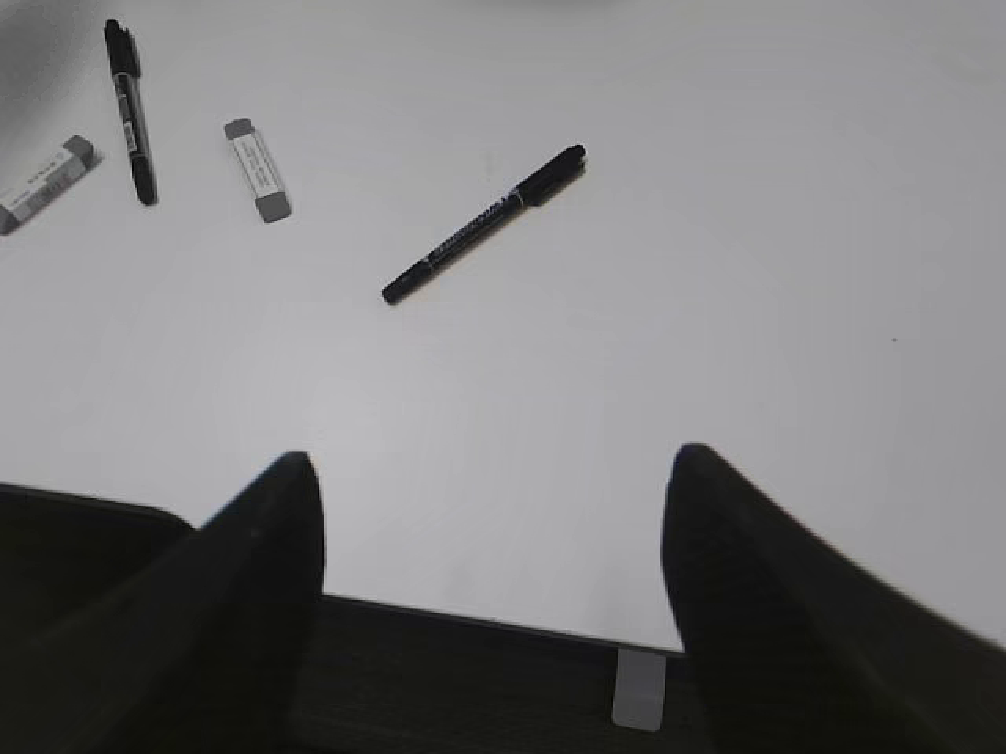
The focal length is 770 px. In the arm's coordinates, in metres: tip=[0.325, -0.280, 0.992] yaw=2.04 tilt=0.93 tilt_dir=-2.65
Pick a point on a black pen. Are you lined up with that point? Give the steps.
Black pen: at (532, 189)
Spot straight below the gripper: (506, 666)
Error right in the image ≈ 0.017 m
Error up in the image ≈ 0.230 m
Image right, in the arm's axes = (cos(yaw), sin(yaw)) = (cos(2.04), sin(2.04)) = (-0.452, 0.892)
Image up, in the arm's axes = (-sin(yaw), cos(yaw)) = (-0.892, -0.452)
Move = error right × image right + error up × image up = 0.017 × (-0.452, 0.892) + 0.230 × (-0.892, -0.452) = (-0.213, -0.089) m
Target = tip + move = (0.325, -0.280) + (-0.213, -0.089) = (0.112, -0.369) m
Distance to move = √((-0.213)² + (-0.089)²) = 0.231 m
Lined up (within 0.02 m)? 0.231 ≥ 0.02, so no
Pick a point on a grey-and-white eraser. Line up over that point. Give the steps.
Grey-and-white eraser: at (245, 140)
Spot straight below the gripper: (506, 666)
Error right in the image ≈ -0.136 m
Error up in the image ≈ 0.263 m
Image right, in the arm's axes = (cos(yaw), sin(yaw)) = (cos(2.04), sin(2.04)) = (-0.452, 0.892)
Image up, in the arm's axes = (-sin(yaw), cos(yaw)) = (-0.892, -0.452)
Move = error right × image right + error up × image up = -0.136 × (-0.452, 0.892) + 0.263 × (-0.892, -0.452) = (-0.173, -0.240) m
Target = tip + move = (0.325, -0.280) + (-0.173, -0.240) = (0.152, -0.520) m
Distance to move = √((-0.173)² + (-0.240)²) = 0.296 m
Lined up to begin with (within 0.02 m)? 0.296 ≥ 0.02, so no
